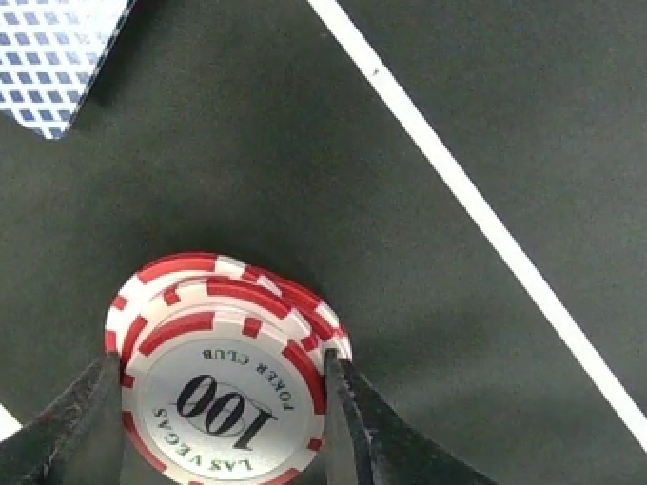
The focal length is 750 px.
Q: Roughly how far is the spot at pixel <229, 368> from the spot at pixel <128, 141> in the actual scene? In cm, please. Format: JSON
A: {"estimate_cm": 5.2}
Q: What's the camera depth reading for the spot at pixel <564, 430>? In cm, please. Format: JSON
A: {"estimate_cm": 17.1}
Q: Tell me which of the spot at pixel <339, 291> and the spot at pixel <23, 440> is more distant from the lens. Format: JSON
A: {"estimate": "spot at pixel <339, 291>"}
Q: depth from camera for the spot at pixel <368, 151>
In cm, please. Format: JSON
A: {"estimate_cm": 15.1}
Q: In this image, is the spot at pixel <78, 21> over 30 cm away from the camera? Format: JSON
A: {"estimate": false}
Q: If you measured straight from the spot at pixel <339, 291> to the spot at pixel <564, 430> with a ruler, what would you get? In cm, please. Format: JSON
A: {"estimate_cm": 6.0}
Q: Distance of the spot at pixel <128, 141> from the lens? In cm, please. Format: JSON
A: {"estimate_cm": 15.4}
